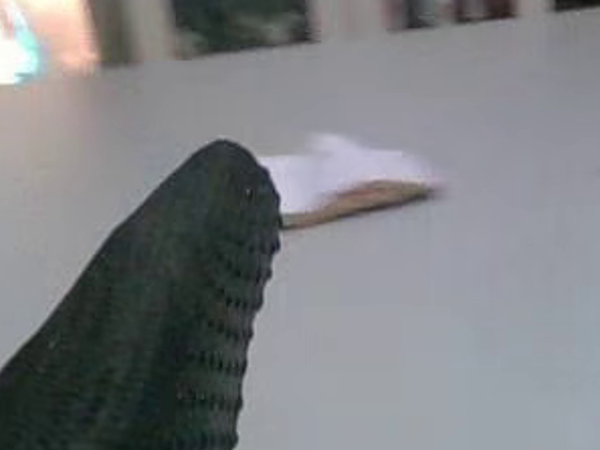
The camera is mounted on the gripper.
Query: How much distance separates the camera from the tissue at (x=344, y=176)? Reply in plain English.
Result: I'd estimate 0.456 m.
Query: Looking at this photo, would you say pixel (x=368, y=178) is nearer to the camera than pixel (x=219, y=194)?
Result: nope
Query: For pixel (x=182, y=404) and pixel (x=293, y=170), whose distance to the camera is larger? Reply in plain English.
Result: Pixel (x=293, y=170) is the more distant one.
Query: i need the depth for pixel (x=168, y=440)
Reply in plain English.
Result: I'd say 0.068 m.
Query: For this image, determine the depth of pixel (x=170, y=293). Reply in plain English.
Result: 0.072 m or so.
